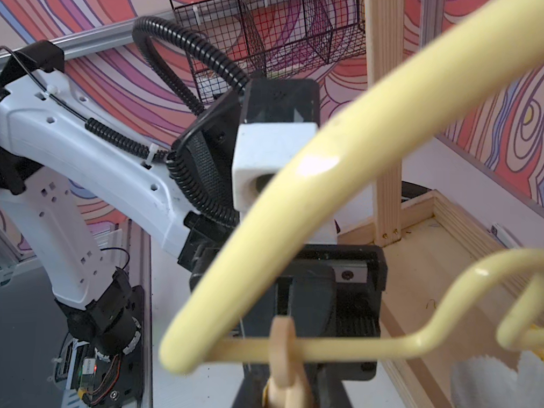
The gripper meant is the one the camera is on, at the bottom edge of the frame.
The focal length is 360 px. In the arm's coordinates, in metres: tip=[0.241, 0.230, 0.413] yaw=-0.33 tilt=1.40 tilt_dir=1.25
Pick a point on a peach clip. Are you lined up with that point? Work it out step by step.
Peach clip: at (286, 347)
Spot straight below the gripper: (297, 389)
Error right in the image ≈ -0.001 m
Error up in the image ≈ -0.001 m
Image right, in the arm's axes = (cos(yaw), sin(yaw)) = (cos(-0.33), sin(-0.33)) = (0.946, -0.324)
Image up, in the arm's axes = (-sin(yaw), cos(yaw)) = (0.324, 0.946)
Move = error right × image right + error up × image up = -0.001 × (0.946, -0.324) + (-0.001) × (0.324, 0.946) = (-0.001, -0.001) m
Goal = tip + move = (0.241, 0.230) + (-0.001, -0.001) = (0.240, 0.229) m
Length of the move = √((-0.001)² + (-0.001)²) = 0.001 m
Lined up (within 0.02 m)? 0.001 < 0.02, so yes
